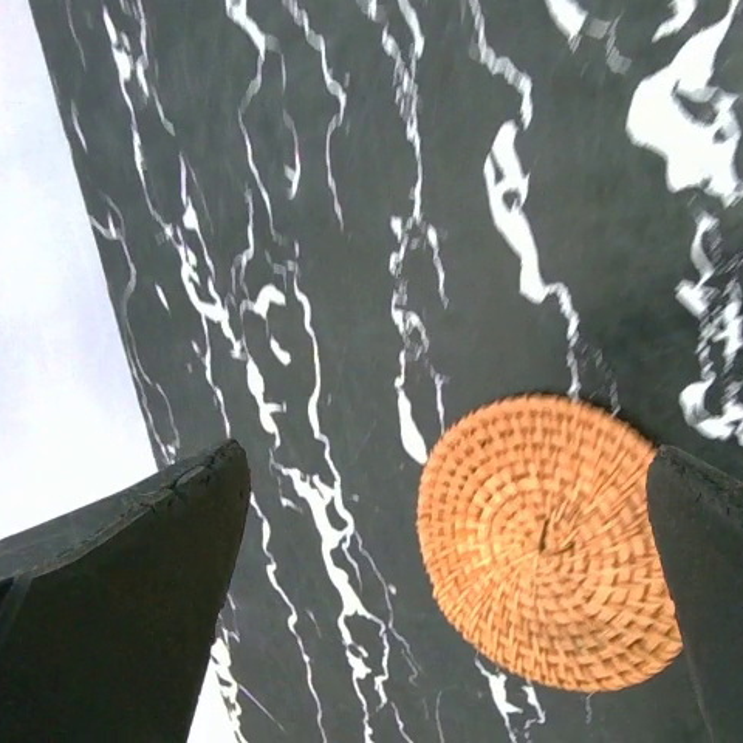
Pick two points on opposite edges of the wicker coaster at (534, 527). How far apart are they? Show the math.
Physical span ≈ 9.9 cm
Edge pixels: (522, 396), (563, 687)
Span in pixels = sqrt((563 - 522)^2 + (687 - 396)^2) = 294 px
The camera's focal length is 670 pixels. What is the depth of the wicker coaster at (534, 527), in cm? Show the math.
Distance = focal length * physical span / span in pixels = 670 * 9.9 / 294 = 22.6 cm
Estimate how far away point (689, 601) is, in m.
0.124
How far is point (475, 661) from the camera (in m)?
0.243
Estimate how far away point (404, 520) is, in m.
0.246
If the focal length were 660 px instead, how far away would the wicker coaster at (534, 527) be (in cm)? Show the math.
Distance = focal length * physical span / span in pixels = 660 * 9.9 / 294 = 22.2 cm
